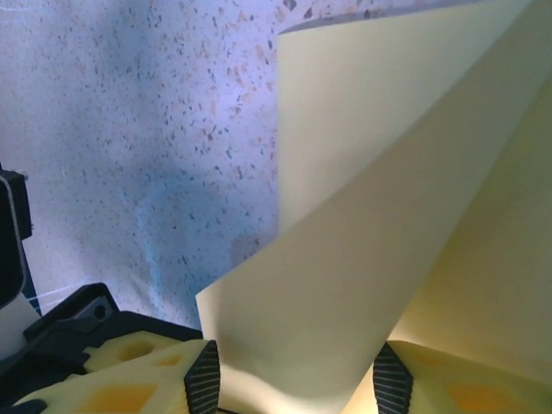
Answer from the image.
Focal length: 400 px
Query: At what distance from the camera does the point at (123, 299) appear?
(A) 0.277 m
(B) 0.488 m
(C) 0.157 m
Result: (A) 0.277 m
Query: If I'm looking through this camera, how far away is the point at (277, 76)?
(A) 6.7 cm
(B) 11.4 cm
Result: (B) 11.4 cm
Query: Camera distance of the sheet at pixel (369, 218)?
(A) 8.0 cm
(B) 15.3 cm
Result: (A) 8.0 cm
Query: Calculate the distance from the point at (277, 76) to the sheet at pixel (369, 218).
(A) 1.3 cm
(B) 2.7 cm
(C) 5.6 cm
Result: (C) 5.6 cm
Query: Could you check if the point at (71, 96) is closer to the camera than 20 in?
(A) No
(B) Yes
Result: (B) Yes
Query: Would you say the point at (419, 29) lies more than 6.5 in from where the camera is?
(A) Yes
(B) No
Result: (B) No
